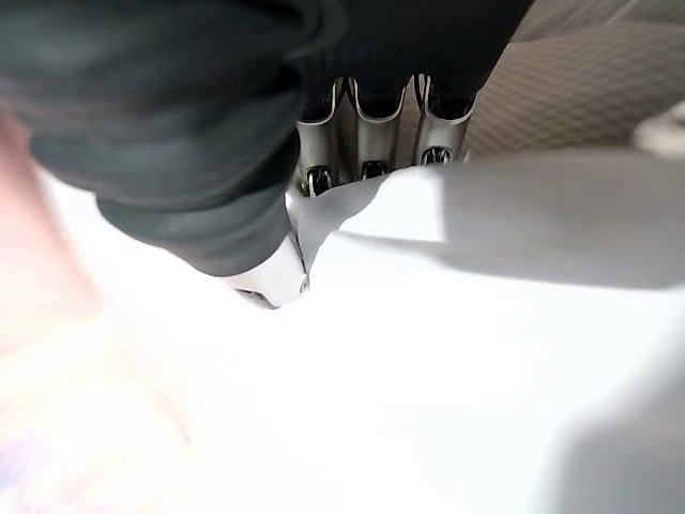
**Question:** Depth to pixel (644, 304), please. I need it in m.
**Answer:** 0.088 meters, roughly.

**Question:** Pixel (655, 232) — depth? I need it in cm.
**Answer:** Depth: 8.8 centimeters.

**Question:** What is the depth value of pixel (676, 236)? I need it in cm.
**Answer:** 8.6 centimeters or so.

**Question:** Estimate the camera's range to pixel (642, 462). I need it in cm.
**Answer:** Roughly 8.3 centimeters from the viewpoint.

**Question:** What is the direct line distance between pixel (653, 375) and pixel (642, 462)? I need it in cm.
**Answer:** Estimated: 2.2 centimeters.

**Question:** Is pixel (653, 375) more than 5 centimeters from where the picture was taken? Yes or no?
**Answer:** yes

